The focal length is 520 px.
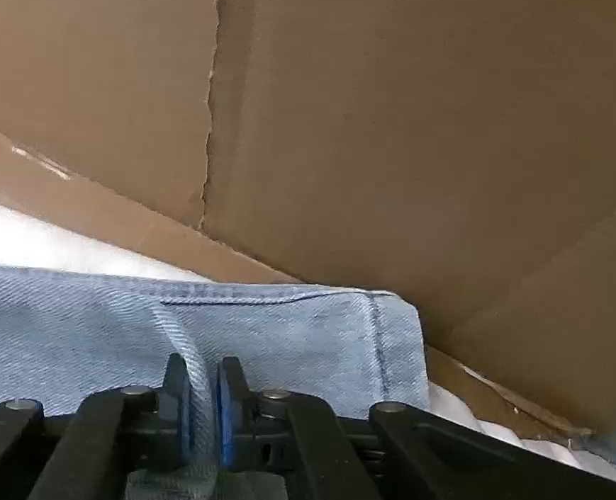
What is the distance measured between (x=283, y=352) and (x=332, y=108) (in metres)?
0.08

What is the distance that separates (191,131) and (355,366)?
0.11m

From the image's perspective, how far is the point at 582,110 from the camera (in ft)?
0.41

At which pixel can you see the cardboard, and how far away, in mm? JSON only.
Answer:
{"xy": [357, 10], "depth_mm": 130}

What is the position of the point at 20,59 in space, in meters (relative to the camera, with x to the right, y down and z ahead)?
(-0.123, -0.084, 0.193)

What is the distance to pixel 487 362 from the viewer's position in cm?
23.8

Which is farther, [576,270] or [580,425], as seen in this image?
[580,425]

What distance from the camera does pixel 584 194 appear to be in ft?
0.48

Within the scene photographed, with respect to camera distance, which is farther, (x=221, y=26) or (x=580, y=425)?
(x=580, y=425)

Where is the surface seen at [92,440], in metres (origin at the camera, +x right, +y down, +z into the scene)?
(-0.032, 0.030, 0.072)

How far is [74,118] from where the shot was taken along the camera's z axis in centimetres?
21.2

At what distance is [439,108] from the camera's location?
5.73 inches

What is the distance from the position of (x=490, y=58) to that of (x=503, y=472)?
0.10 meters

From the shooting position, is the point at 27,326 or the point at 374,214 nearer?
the point at 27,326

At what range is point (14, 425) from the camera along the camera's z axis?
71 mm

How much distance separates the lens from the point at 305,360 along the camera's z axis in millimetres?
179

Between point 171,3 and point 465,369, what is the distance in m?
0.20

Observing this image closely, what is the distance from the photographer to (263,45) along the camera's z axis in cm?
15.0
